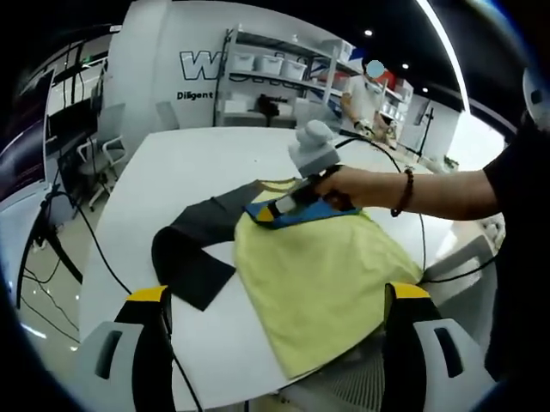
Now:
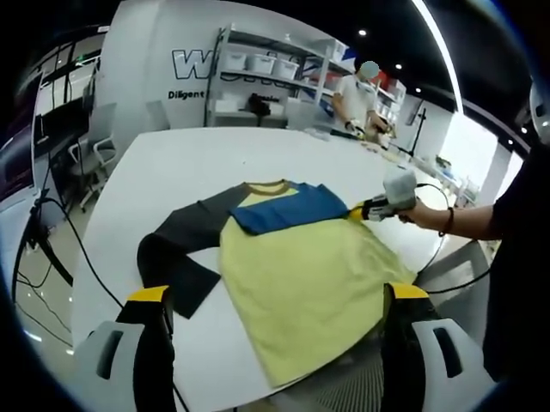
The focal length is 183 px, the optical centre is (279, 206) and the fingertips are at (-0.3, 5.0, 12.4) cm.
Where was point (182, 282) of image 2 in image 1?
[197, 275]
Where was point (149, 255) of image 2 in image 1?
[163, 249]
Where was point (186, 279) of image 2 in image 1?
[200, 272]
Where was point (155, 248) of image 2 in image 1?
[170, 242]
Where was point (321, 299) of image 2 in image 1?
[334, 291]
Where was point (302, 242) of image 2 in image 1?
[314, 237]
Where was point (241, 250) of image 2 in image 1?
[256, 244]
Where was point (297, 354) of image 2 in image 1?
[311, 345]
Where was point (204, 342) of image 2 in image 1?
[219, 333]
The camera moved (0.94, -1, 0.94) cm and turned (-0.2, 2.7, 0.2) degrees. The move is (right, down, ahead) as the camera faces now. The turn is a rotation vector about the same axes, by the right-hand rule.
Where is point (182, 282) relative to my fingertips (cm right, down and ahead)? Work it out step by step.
Match in image 1: (197, 275)
Lens distortion: too large to triangulate
Depth by eye ≈ 22.7 cm
Right of the camera ≈ -14.3 cm
Down from the camera ≈ 11.3 cm
From the fingertips = (right, down, depth) − fingertips = (-14.3, 11.3, 22.7) − (-0.3, 5.0, 12.4) = (-14.0, 6.3, 10.3) cm
Would closing now pinch that exact spot? no
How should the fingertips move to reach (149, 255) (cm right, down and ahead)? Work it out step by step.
Match in image 1: (163, 249)
Lens distortion: too large to triangulate
Depth by eye ≈ 22.2 cm
Right of the camera ≈ -20.1 cm
Down from the camera ≈ 7.6 cm
From the fingertips = (right, down, depth) − fingertips = (-20.1, 7.6, 22.2) − (-0.3, 5.0, 12.4) = (-19.8, 2.6, 9.8) cm
Would closing now pinch that exact spot? no
